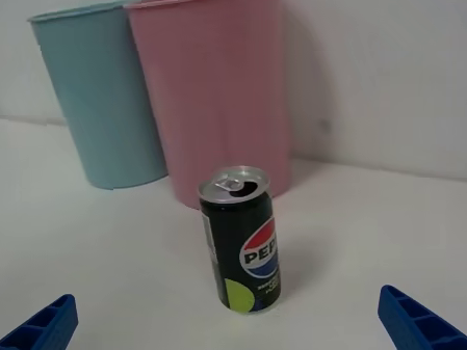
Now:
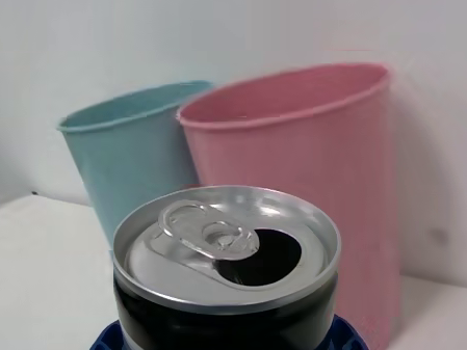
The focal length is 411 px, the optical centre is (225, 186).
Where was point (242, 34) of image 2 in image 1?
out of view
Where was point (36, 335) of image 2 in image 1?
[2, 203]
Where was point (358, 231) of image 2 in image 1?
[251, 94]
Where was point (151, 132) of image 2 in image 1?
[104, 24]
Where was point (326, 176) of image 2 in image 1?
[226, 46]
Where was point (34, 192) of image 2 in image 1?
out of view
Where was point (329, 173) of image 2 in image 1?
[229, 45]
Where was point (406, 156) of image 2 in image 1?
[301, 59]
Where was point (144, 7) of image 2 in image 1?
out of view
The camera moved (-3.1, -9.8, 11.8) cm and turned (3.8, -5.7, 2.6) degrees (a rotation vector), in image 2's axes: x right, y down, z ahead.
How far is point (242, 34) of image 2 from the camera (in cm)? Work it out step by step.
Match in image 1: out of view, so can't triangulate
Depth: about 41.7 cm
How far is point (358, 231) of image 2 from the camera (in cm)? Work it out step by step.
Match in image 1: (251, 94)
Lens distortion: small
Corrected for the turn = (251, 94) rotated by (-3.8, 5.7, -2.6) degrees = (288, 119)
Disparity in y = 119 - 231 = -112 px
Pixels from centre = 119 - 186 = -67 px
Depth = (focal length * move down - pixels from centre * move ahead) / disparity = (411 * (-9.8) - (-67) * 11.8) / (-112) = (-4027.8 - (-790.6)) / (-112) = -3237.2 / (-112) = 28.9 cm
